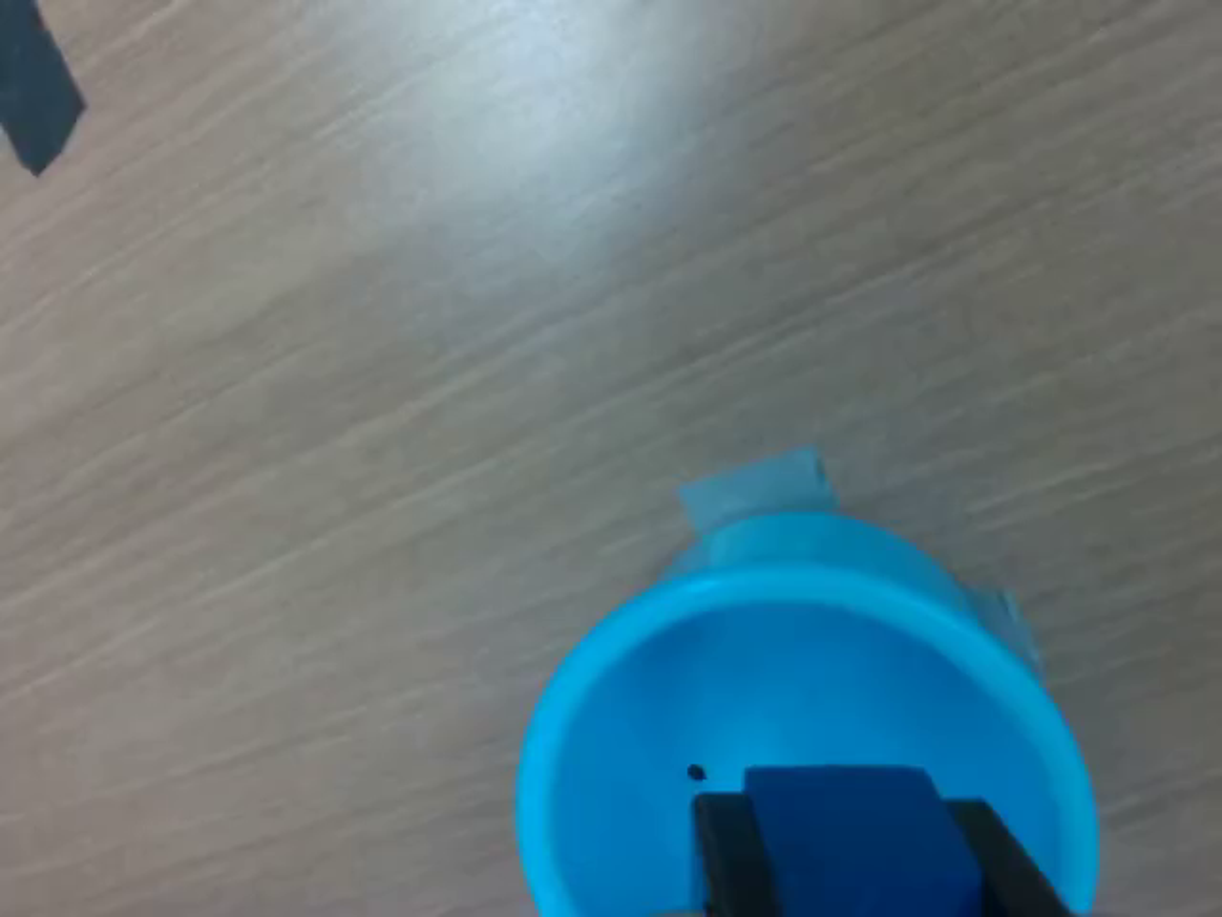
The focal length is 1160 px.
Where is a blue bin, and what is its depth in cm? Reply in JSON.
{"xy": [804, 639], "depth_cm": 26.8}
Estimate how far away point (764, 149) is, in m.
0.253
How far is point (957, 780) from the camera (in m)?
0.245
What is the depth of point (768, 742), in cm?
27.5
